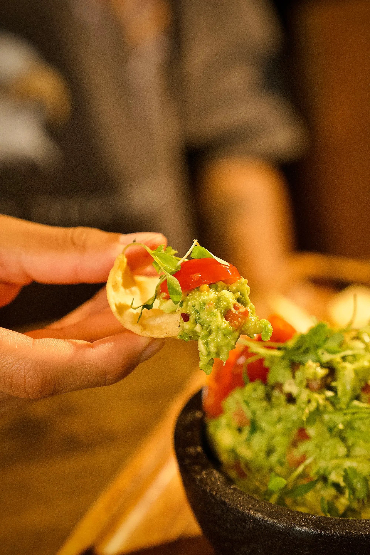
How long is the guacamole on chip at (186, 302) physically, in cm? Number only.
6.5
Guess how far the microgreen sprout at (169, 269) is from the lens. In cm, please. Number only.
23.8
